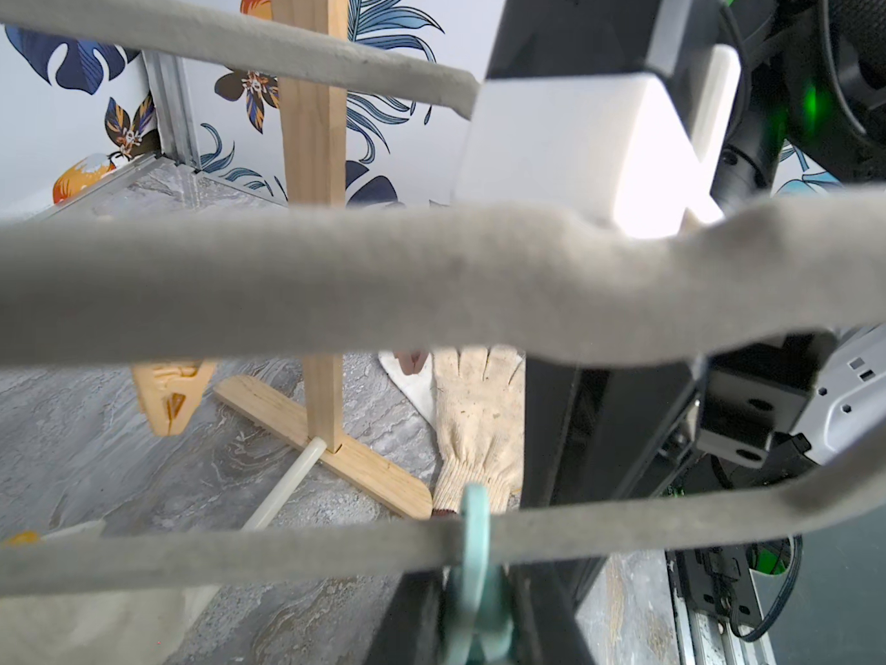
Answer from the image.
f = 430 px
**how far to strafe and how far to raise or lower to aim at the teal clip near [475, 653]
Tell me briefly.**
The offset is 1 mm to the left and 5 mm down.

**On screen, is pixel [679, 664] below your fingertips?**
Yes.

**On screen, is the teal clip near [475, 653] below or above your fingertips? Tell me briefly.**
The teal clip near [475, 653] appears below the fingertips in the shot.

